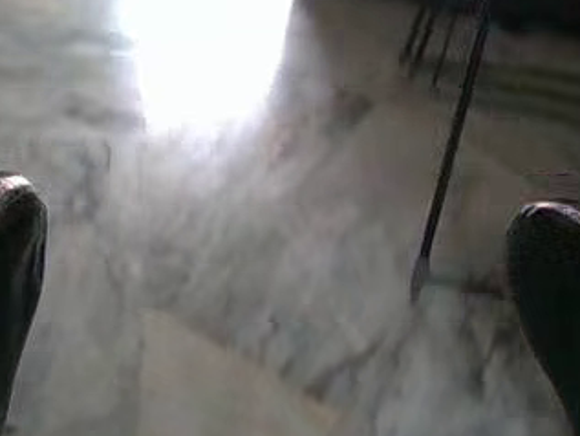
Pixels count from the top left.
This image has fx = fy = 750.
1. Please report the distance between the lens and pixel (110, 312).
1.107 m.
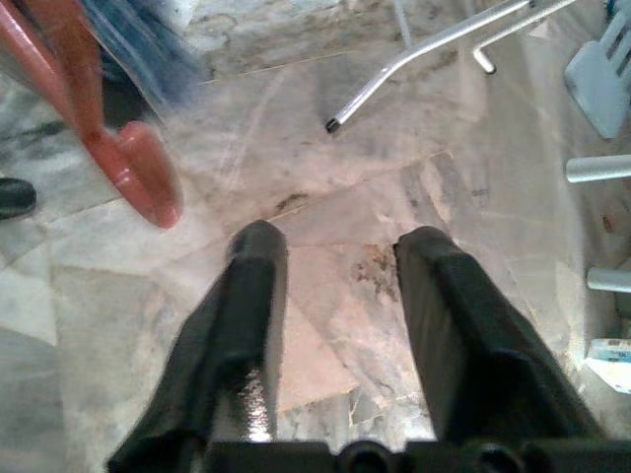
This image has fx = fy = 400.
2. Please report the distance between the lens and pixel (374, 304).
1.005 m.
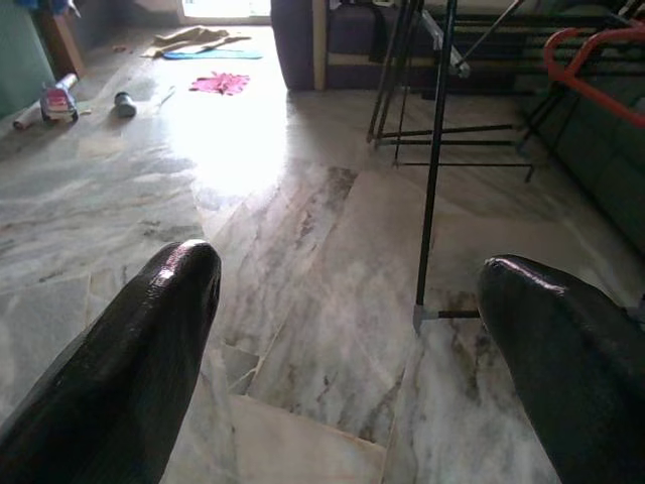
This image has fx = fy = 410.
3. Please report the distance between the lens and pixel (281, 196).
1.276 m.
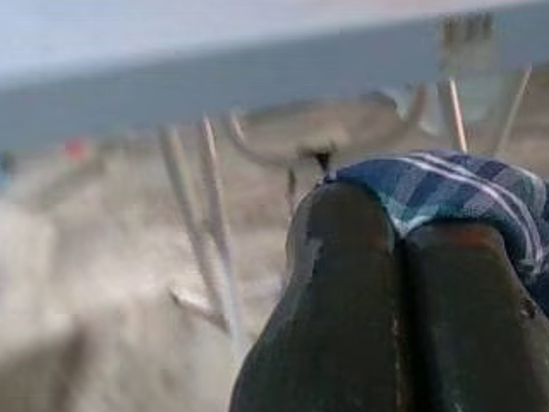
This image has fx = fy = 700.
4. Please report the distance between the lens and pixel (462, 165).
0.091 m.
